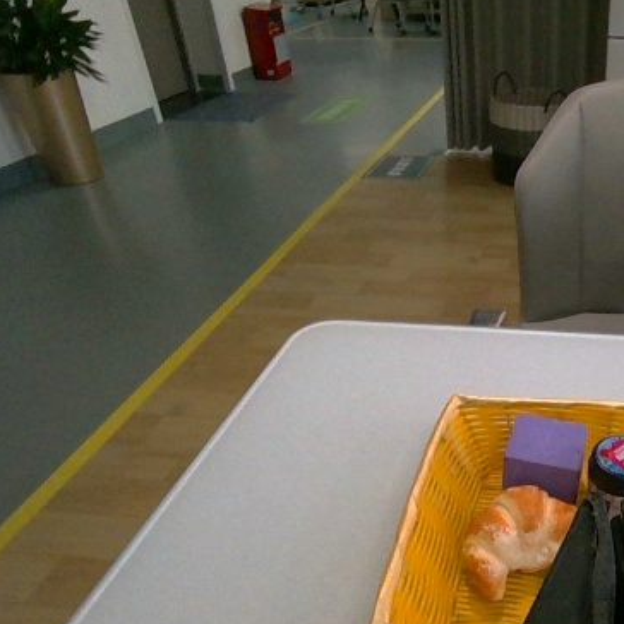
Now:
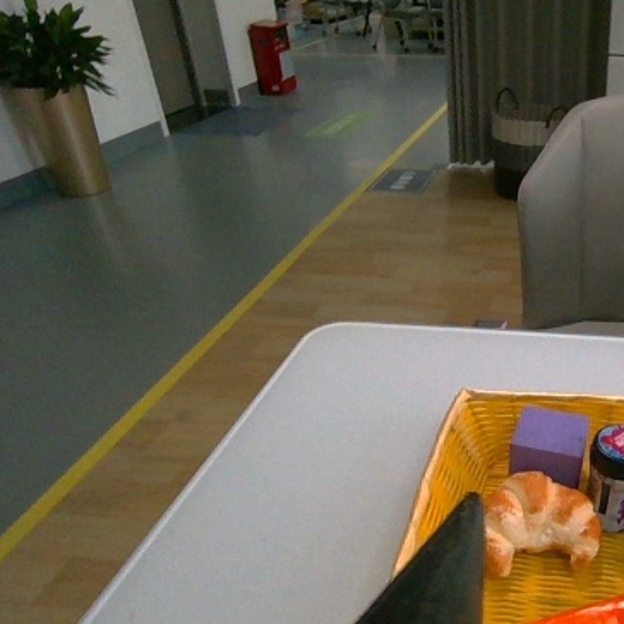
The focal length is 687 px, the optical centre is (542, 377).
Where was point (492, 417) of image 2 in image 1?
[486, 424]
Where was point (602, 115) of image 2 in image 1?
[601, 101]
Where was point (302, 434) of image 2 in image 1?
[287, 441]
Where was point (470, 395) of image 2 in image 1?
[462, 401]
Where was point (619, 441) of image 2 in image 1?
[619, 454]
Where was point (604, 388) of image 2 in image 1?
[603, 391]
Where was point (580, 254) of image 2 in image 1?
[579, 245]
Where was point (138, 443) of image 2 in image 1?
[131, 438]
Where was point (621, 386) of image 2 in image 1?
[621, 389]
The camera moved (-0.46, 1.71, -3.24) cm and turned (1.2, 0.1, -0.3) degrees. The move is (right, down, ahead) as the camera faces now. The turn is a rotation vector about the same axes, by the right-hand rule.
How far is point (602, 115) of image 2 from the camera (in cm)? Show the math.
Match in image 1: (601, 101)
Lens distortion: small
Without the rotation = (601, 101) rotated by (-1.2, -0.1, 0.3) degrees = (601, 118)
Shift in y = 118 - 115 = 3 px, too small to triangulate
Depth by eye ~ 120.7 cm
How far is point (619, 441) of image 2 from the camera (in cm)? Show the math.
Match in image 1: (619, 454)
Lens distortion: small
Without the rotation = (619, 454) rotated by (-1.2, -0.1, 0.3) degrees = (618, 469)
Shift in y = 469 - 441 = 28 px
Pixels from centre = 469 - 377 = 92 px
Depth = (focal length * move down - pixels from centre * move ahead) / shift = (687 * 1.71 - 92 * (-3.24)) / 28 = (1174.77 - (-298.08)) / 28 = 1472.85 / 28 = 52.6 cm
